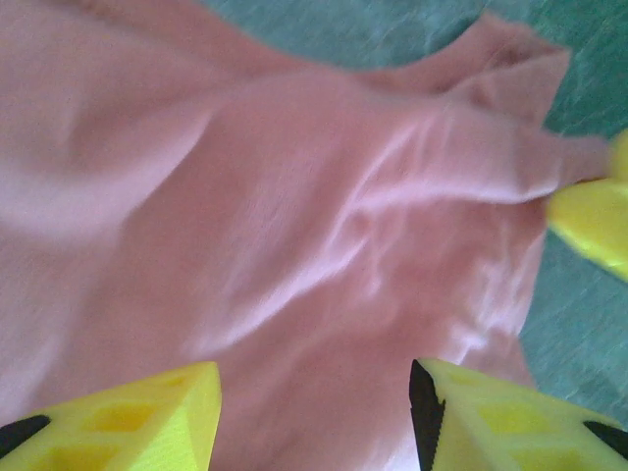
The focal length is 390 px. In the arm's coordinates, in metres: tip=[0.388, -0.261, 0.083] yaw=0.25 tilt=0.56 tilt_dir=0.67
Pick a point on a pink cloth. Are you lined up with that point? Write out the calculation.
Pink cloth: pixel (304, 225)
Going straight down, the gripper lands at: (228, 291)
Error right in the image: about 0.033 m
Error up in the image: about 0.024 m
Image right, in the arm's axes = (cos(yaw), sin(yaw)) = (cos(0.25), sin(0.25)) = (0.969, 0.247)
Image up, in the arm's axes = (-sin(yaw), cos(yaw)) = (-0.247, 0.969)
Move = error right * image right + error up * image up = 0.033 * (0.969, 0.247) + 0.024 * (-0.247, 0.969) = (0.026, 0.031) m
New position = tip + move = (0.388, -0.261) + (0.026, 0.031) = (0.414, -0.230) m
Length of the move = sqrt(0.026^2 + 0.031^2) = 0.040 m
Lined up (within 0.02 m)? 0.040 >= 0.02, so no
